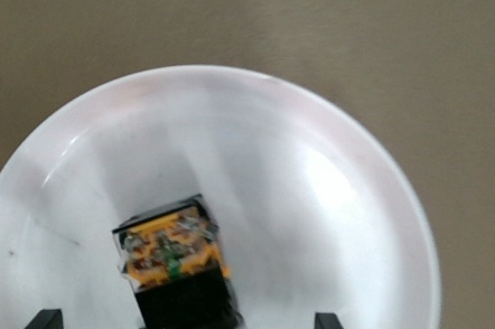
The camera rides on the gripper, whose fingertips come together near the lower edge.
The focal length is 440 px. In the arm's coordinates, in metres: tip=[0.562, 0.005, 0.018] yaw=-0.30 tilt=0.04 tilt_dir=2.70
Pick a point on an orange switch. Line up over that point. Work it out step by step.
Orange switch: pixel (179, 271)
Spot straight below the gripper: (192, 323)
Gap right in the picture ~ -0.004 m
Gap up in the picture ~ 0.022 m
Picture right, in the arm's axes = (cos(yaw), sin(yaw)) = (cos(-0.30), sin(-0.30)) = (0.955, -0.296)
Picture up, in the arm's axes = (-sin(yaw), cos(yaw)) = (0.296, 0.955)
Move = gap right * picture right + gap up * picture up = -0.004 * (0.955, -0.296) + 0.022 * (0.296, 0.955) = (0.003, 0.022) m
Target = tip + move = (0.562, 0.005) + (0.003, 0.022) = (0.565, 0.027) m
Length of the move = sqrt(0.003**2 + 0.022**2) = 0.022 m
Lined up before the move (within 0.02 m)? 0.022 >= 0.02, so no
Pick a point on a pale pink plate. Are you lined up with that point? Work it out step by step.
Pale pink plate: pixel (330, 198)
Spot straight below the gripper: (192, 323)
Gap right in the picture ~ 0.054 m
Gap up in the picture ~ 0.044 m
Picture right, in the arm's axes = (cos(yaw), sin(yaw)) = (cos(-0.30), sin(-0.30)) = (0.955, -0.296)
Picture up, in the arm's axes = (-sin(yaw), cos(yaw)) = (0.296, 0.955)
Move = gap right * picture right + gap up * picture up = 0.054 * (0.955, -0.296) + 0.044 * (0.296, 0.955) = (0.065, 0.026) m
Target = tip + move = (0.562, 0.005) + (0.065, 0.026) = (0.627, 0.031) m
Length of the move = sqrt(0.065**2 + 0.026**2) = 0.070 m
Lined up (within 0.02 m)? 0.070 >= 0.02, so no
